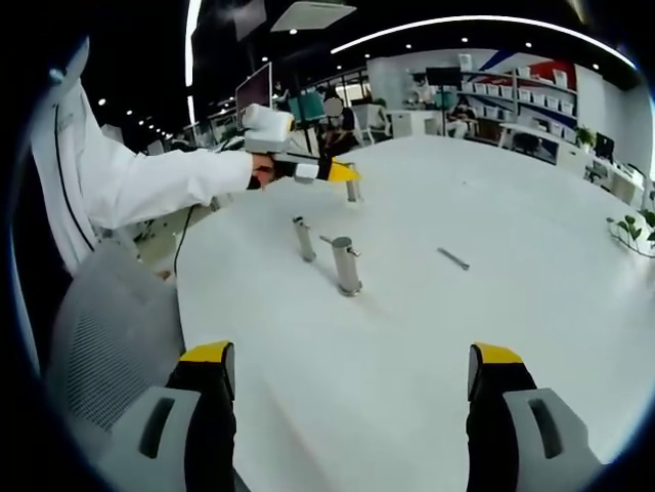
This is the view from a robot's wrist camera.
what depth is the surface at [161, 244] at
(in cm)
222.6

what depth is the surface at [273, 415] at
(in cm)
13.6

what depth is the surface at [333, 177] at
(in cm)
31.1

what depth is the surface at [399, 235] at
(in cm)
30.5

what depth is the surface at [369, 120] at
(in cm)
265.6

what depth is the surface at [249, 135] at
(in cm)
26.3

